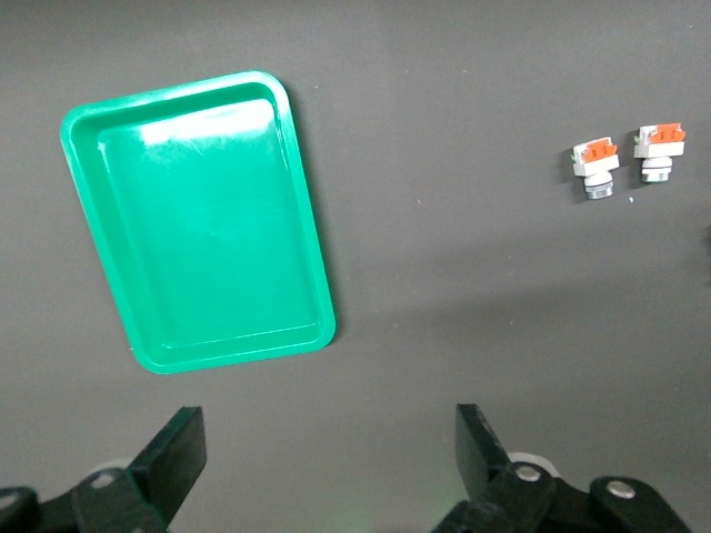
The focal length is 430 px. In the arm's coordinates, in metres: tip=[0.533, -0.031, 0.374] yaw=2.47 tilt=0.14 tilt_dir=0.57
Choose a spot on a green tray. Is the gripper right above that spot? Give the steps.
Green tray: pixel (189, 171)
Where the gripper would land: (364, 254)
Gap right in the picture: about -0.207 m
Gap up in the picture: about 0.104 m
Picture right, in the arm's axes = (cos(yaw), sin(yaw)) = (cos(2.47), sin(2.47)) = (-0.783, 0.622)
Picture up, in the arm's axes = (-sin(yaw), cos(yaw)) = (-0.622, -0.783)
Move = gap right * picture right + gap up * picture up = -0.207 * (-0.783, 0.622) + 0.104 * (-0.622, -0.783) = (0.097, -0.210) m
New position = tip + move = (0.533, -0.031) + (0.097, -0.210) = (0.630, -0.241) m
Distance to move = sqrt(0.097^2 + (-0.210)^2) = 0.231 m
Lined up (within 0.02 m)? 0.231 >= 0.02, so no
